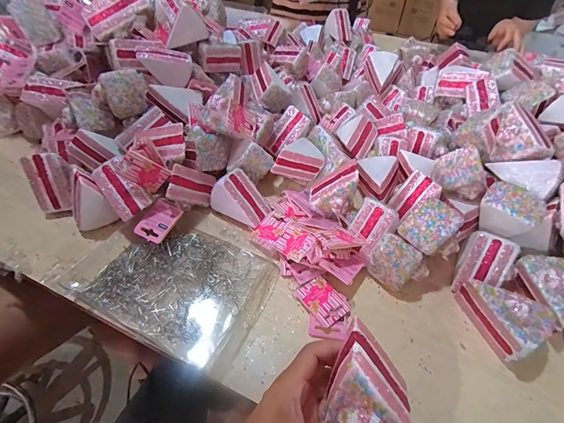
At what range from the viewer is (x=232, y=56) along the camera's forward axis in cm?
66.6

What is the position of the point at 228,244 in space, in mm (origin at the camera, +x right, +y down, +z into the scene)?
(-82, 50, 454)

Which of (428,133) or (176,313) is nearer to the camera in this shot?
(176,313)

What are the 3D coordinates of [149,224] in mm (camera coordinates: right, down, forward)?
(-198, 19, 446)

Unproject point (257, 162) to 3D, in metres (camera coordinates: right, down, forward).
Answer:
(-0.040, -0.082, 0.493)

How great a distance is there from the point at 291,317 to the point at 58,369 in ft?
3.600

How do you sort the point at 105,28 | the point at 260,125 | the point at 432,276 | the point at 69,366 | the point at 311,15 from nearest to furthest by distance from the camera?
the point at 432,276 < the point at 260,125 < the point at 105,28 < the point at 69,366 < the point at 311,15

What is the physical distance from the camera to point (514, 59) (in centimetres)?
57.9

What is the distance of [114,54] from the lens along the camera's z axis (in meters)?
0.545

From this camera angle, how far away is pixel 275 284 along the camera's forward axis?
0.417 m

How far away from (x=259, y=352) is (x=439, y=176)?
1.178 feet

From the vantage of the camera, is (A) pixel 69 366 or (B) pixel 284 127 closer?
(B) pixel 284 127

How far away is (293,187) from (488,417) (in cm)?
40.5

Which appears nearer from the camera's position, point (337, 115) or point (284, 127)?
point (284, 127)

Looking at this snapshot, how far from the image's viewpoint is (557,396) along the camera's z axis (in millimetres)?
333

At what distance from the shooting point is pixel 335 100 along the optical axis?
650 millimetres

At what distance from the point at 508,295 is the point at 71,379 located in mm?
1280

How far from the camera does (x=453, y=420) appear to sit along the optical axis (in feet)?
1.043

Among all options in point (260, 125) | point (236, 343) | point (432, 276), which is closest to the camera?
point (236, 343)

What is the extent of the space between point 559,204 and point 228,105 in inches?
18.97

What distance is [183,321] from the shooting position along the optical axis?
1.236ft

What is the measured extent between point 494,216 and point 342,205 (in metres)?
0.208

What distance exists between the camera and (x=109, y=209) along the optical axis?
46.6cm
